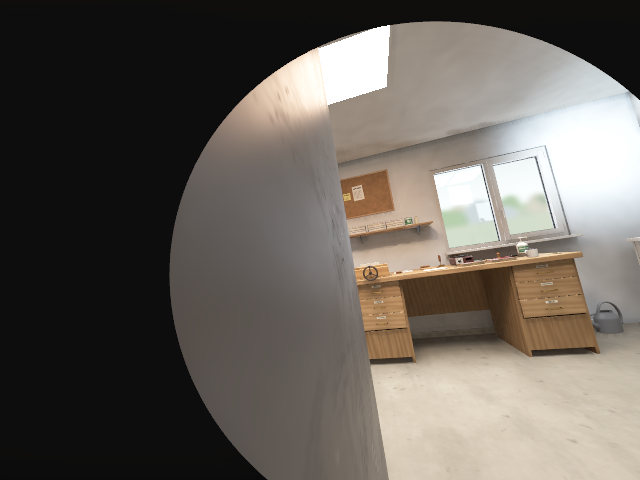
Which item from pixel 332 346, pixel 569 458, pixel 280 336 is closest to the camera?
pixel 280 336

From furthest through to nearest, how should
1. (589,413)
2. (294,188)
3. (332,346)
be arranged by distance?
(589,413) > (332,346) > (294,188)

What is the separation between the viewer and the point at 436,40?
167.6 cm

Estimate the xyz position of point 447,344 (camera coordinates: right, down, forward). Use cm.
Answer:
(146.0, 119.7, 265.8)

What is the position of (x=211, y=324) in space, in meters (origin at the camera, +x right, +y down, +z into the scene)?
(-0.030, 0.023, 0.063)

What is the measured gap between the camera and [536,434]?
1.272 m

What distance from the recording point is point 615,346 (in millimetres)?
2072

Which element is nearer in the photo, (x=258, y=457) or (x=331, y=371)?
(x=258, y=457)

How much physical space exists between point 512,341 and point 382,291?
1394mm

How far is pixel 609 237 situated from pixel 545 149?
121.4 cm

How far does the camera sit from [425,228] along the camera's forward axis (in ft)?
10.118

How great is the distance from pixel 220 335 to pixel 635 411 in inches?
95.36

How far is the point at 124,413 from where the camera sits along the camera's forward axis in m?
0.017

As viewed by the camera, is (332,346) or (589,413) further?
(589,413)

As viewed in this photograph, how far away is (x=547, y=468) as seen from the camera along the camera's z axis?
107.7 cm

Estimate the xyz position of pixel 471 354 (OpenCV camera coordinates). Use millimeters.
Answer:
(1518, 1147, 2325)

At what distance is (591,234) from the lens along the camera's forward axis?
2.658 m

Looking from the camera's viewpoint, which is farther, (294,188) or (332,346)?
(332,346)

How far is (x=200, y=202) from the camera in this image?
6.7 centimetres

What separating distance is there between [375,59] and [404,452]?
256.4 centimetres

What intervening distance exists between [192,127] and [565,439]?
2053mm

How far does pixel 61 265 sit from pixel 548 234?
12.707ft

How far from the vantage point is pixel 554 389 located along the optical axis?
1.618m
